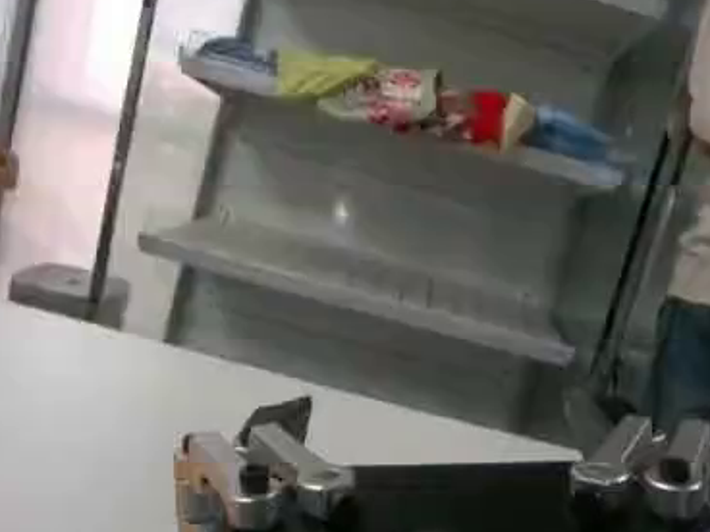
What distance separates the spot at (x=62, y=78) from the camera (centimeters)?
Approx. 193.7 centimeters
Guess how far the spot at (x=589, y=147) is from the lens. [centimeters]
Approx. 121.8 centimeters
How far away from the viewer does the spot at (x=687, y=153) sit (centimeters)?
Approx. 107.3 centimeters
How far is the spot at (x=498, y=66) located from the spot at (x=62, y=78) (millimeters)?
Approx. 1250 millimeters
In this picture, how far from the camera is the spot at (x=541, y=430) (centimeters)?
Approx. 146.9 centimeters
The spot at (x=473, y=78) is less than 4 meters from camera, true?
Yep
